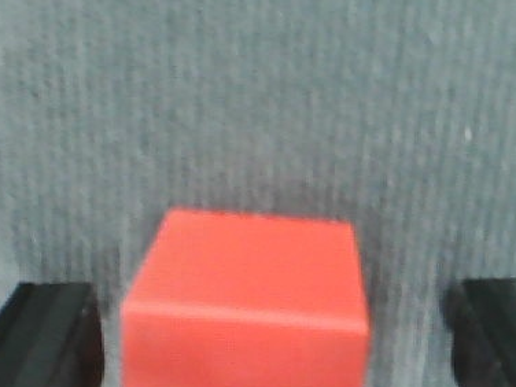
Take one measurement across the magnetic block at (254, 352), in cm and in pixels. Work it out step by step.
Actual span ≈ 3.3 cm
Edge pixels: (122, 352), (367, 352)
Span in the image = 367 − 122 = 245 px
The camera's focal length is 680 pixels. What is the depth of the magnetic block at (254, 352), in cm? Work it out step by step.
Depth = focal length × actual span ÷ span in the image = 680 × 3.3 ÷ 245 = 9.2 cm
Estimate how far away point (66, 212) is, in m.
0.115
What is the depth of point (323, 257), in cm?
10.3
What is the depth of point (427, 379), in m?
0.122
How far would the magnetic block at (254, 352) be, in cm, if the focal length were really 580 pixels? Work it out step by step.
Depth = focal length × actual span ÷ span in the image = 580 × 3.3 ÷ 245 = 7.8 cm
